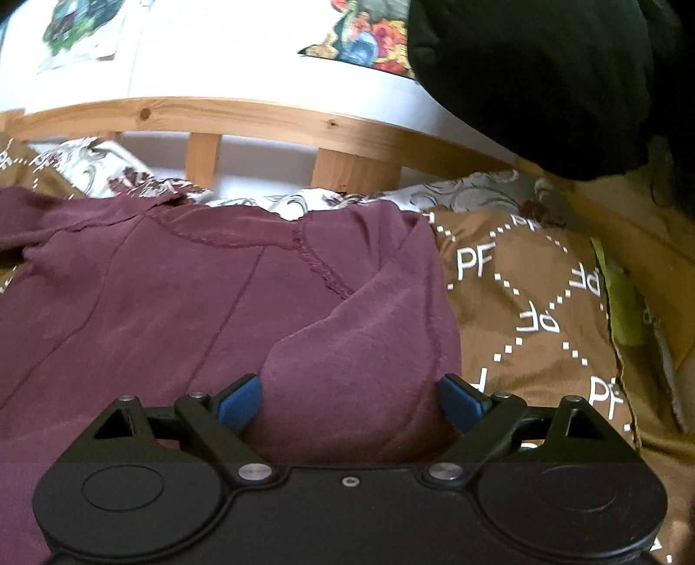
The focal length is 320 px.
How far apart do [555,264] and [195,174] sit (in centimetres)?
44.6

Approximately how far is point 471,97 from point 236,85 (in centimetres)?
37.1

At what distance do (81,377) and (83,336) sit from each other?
38mm

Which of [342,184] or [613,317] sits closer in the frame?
[613,317]

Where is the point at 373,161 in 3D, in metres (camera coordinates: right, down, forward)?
(0.028, -0.186, 0.407)

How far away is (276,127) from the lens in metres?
0.38

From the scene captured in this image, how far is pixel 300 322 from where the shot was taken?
0.21 metres

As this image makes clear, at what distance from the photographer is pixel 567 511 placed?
0.04 m

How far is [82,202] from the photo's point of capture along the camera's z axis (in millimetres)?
281

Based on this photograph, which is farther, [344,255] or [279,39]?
[279,39]

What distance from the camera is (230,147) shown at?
0.40 metres

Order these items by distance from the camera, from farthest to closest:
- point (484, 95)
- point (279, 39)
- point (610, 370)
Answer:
point (279, 39) > point (484, 95) > point (610, 370)

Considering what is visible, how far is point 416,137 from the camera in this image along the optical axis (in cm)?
39.2

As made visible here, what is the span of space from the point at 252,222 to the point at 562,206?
0.33 meters

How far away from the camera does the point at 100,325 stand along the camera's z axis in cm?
18.9

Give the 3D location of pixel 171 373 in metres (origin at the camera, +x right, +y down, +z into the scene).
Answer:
(-0.117, 0.047, 0.182)

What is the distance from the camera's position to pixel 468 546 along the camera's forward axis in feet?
0.12

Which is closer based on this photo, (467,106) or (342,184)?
(467,106)

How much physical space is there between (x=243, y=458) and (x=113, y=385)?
6.60 inches

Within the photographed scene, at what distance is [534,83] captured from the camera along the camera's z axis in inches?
6.12

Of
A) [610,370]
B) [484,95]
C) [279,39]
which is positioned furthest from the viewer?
[279,39]

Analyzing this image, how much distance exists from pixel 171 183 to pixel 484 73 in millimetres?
396

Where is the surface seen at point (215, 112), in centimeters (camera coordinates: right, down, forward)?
(-18.5, -25.4, 35.7)
